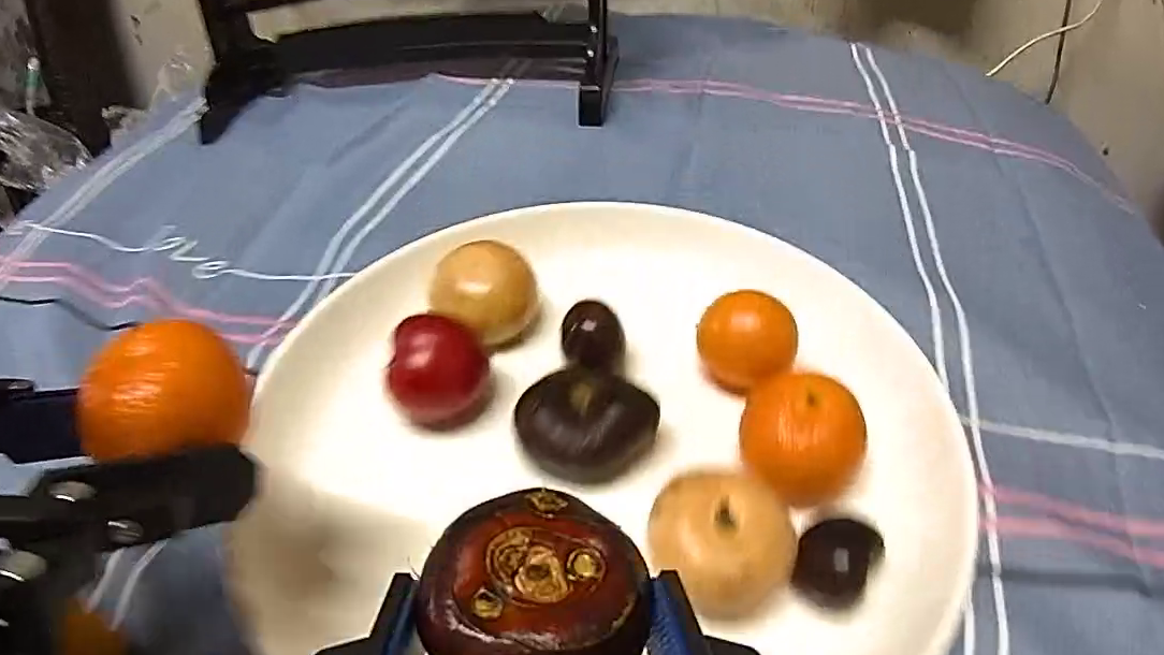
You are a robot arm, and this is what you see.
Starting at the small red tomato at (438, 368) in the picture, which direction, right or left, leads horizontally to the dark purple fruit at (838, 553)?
Right
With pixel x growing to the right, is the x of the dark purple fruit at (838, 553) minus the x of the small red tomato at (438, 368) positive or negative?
Positive
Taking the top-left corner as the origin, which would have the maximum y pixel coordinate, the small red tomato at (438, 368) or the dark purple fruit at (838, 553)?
The dark purple fruit
